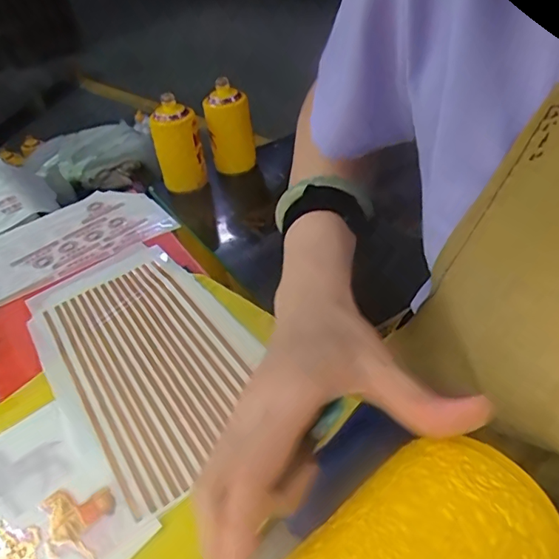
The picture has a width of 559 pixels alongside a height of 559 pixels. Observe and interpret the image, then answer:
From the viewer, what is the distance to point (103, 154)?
60.55 inches

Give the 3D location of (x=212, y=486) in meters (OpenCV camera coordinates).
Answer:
(-0.029, 0.090, 0.217)

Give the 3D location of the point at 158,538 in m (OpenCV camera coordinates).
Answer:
(-0.079, 0.170, 0.326)

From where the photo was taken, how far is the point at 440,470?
221 millimetres

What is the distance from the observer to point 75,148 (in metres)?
1.56

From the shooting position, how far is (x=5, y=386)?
1.505ft

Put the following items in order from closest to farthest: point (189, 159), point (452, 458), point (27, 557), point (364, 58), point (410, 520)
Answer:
point (410, 520)
point (452, 458)
point (364, 58)
point (27, 557)
point (189, 159)

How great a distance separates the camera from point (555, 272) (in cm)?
20.9

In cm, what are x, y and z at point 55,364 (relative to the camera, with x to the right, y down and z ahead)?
(-21.1, 8.0, 47.0)

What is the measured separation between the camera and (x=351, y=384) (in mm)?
244

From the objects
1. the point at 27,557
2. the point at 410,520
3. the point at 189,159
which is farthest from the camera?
the point at 189,159

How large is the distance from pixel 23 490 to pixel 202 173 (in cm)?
78.3

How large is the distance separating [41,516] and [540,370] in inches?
13.04

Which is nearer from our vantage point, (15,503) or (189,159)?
(15,503)

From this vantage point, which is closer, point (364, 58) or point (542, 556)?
point (542, 556)

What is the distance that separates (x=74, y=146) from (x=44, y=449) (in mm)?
1383

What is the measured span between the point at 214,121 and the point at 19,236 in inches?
21.66

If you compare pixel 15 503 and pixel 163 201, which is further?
pixel 163 201

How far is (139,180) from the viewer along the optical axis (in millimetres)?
1574

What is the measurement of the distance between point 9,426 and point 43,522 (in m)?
0.10

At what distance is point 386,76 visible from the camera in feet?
0.91

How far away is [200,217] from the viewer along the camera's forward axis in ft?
3.41

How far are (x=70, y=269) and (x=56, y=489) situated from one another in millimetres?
280
